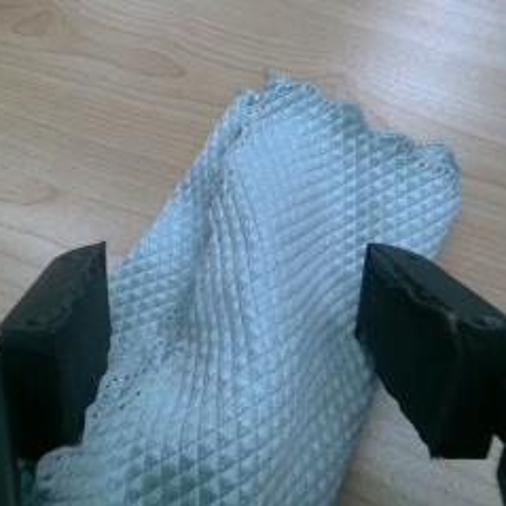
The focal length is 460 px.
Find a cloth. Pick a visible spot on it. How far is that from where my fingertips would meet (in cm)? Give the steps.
Where the fingertips would meet: at (233, 280), depth ≈ 11.2 cm
Cloth: at (227, 409), depth ≈ 7.7 cm
Forward = object depth - fingertip depth = 7.7 - 11.2 = -3.5 cm
Right of the fingertips ≈ -0.4 cm
Down from the fingertips ≈ 2.0 cm
Total distance = sqrt(forward^2 + right^2 + down^2) = sqrt((-3.5)^2 + (-0.4)^2 + 2.0^2) = 4.1 cm
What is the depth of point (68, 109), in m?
0.14
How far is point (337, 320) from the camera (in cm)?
9.2
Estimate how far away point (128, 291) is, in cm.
9.8
